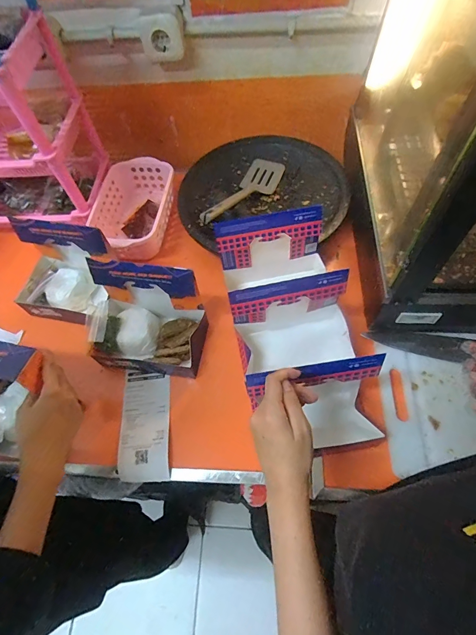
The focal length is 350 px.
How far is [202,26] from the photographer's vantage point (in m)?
0.714

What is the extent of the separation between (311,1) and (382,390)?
0.740 m

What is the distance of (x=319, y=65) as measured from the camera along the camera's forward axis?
0.786 m

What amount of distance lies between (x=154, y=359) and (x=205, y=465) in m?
0.193

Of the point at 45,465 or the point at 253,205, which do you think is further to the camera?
the point at 253,205

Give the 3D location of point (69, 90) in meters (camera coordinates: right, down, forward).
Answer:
(-0.313, -0.422, 0.647)

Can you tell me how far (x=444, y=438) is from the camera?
1.705 feet

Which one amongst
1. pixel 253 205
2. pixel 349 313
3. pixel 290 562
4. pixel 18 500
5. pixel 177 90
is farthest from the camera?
pixel 177 90

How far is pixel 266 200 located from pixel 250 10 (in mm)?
365

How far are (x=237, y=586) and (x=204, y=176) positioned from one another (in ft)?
4.280

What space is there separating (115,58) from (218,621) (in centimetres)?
162.2

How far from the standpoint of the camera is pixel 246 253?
609mm

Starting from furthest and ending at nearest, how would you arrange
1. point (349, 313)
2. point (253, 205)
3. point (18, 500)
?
point (253, 205)
point (349, 313)
point (18, 500)

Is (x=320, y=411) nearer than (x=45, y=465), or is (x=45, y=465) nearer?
(x=45, y=465)

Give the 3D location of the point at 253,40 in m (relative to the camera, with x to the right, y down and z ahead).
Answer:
(0.033, -0.588, 0.738)

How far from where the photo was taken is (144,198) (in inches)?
32.54

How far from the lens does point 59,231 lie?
0.586 meters

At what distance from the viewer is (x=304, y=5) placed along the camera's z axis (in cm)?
67.9

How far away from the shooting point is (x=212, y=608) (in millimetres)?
1156

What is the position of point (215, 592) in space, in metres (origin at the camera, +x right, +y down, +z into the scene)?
(-0.074, 0.930, 1.176)

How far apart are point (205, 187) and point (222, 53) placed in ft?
0.979

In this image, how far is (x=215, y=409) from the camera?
0.583 metres
